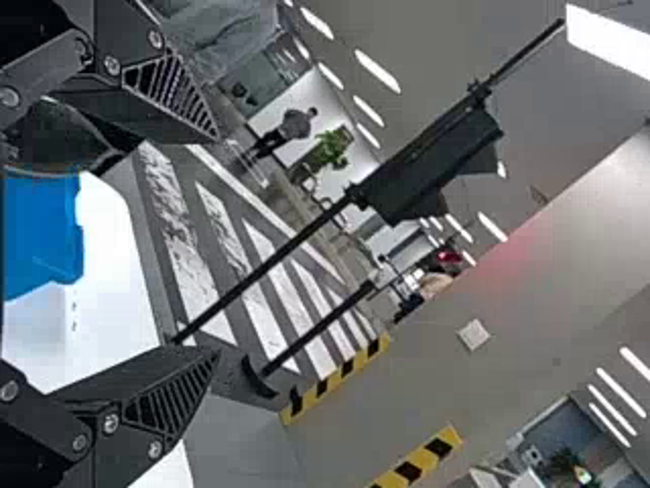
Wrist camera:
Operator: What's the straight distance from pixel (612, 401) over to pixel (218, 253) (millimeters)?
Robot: Around 7764mm
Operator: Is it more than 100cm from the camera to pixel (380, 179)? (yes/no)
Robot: Yes
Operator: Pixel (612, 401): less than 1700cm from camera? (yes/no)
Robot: Yes
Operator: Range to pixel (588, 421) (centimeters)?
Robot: Around 977.6cm
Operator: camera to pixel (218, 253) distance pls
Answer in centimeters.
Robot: Around 372.0cm
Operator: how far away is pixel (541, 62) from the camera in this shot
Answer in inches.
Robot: Around 114.9in
